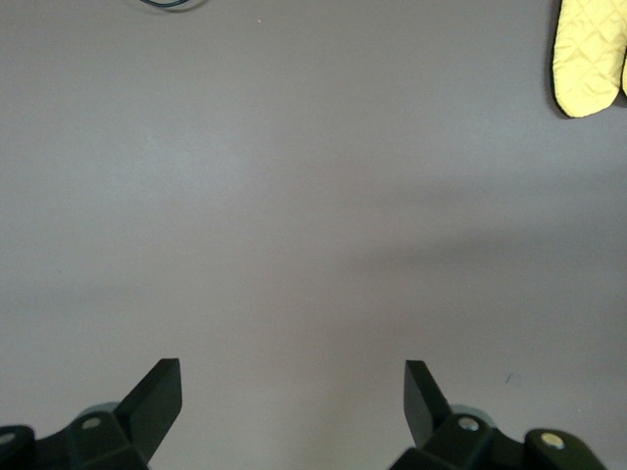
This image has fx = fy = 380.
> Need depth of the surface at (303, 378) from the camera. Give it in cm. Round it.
about 63 cm
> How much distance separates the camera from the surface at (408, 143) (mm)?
about 566 mm
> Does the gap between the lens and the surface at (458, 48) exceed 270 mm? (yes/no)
yes
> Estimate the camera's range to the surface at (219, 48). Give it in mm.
about 541 mm
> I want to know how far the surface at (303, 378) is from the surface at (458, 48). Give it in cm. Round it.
about 56 cm
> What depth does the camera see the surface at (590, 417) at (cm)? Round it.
about 65 cm
